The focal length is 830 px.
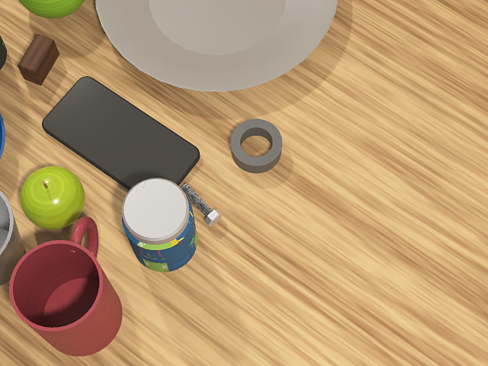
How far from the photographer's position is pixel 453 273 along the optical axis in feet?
2.580

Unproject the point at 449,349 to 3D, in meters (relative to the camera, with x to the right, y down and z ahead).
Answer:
(0.187, 0.152, 0.760)

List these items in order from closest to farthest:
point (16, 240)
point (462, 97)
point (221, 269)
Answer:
point (16, 240), point (221, 269), point (462, 97)

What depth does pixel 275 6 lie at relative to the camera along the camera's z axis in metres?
0.893

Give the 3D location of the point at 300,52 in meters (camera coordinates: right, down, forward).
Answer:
(0.058, -0.133, 0.850)

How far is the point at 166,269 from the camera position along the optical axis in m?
0.774

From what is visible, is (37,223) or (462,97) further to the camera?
(462,97)

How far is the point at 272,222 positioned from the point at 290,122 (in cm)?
10.9

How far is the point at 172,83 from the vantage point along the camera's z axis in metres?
0.835

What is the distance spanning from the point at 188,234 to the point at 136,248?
5.0 centimetres

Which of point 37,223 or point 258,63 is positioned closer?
point 37,223

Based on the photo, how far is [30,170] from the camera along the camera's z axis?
2.716 feet

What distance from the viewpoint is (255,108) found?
852 mm

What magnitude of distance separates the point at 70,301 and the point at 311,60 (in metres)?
0.347

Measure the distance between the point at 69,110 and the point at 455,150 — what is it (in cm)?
39.0

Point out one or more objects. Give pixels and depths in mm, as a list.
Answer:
- block [38,59]: 840 mm

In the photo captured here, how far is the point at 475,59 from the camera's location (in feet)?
2.860

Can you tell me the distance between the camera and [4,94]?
860mm
